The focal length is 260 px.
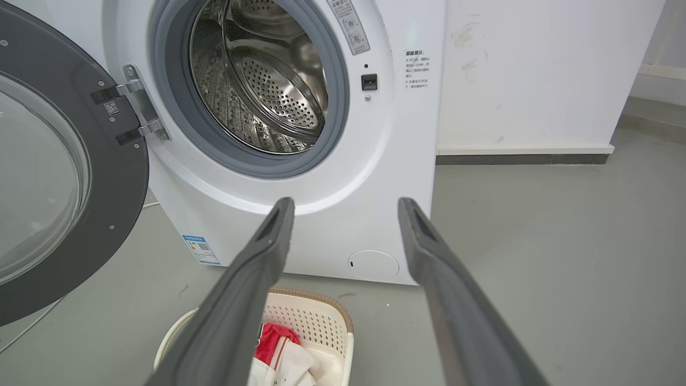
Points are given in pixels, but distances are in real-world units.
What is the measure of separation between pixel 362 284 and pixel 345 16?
57.2 centimetres

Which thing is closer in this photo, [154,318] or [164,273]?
[154,318]

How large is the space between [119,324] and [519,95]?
4.466 ft

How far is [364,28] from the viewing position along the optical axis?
34.4 centimetres

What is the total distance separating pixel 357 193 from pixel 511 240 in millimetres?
513

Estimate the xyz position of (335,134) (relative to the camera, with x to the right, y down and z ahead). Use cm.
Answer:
(-0.9, -9.2, 44.3)

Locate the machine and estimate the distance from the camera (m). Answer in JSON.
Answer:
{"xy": [396, 134], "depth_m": 0.400}

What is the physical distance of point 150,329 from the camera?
0.635 m

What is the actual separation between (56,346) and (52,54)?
2.366 ft

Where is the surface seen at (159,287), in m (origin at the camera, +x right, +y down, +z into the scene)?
(-0.522, 0.285, 0.746)

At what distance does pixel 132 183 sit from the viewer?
47.5cm

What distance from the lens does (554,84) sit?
0.825 meters

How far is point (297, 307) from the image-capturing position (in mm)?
515

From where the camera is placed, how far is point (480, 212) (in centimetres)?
81.8

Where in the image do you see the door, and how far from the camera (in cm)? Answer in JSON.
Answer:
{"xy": [120, 177], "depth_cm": 45.5}

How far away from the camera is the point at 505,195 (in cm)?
86.3

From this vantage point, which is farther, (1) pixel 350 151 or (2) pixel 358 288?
(2) pixel 358 288

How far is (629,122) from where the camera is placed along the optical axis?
1092 millimetres

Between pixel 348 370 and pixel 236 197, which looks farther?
pixel 236 197
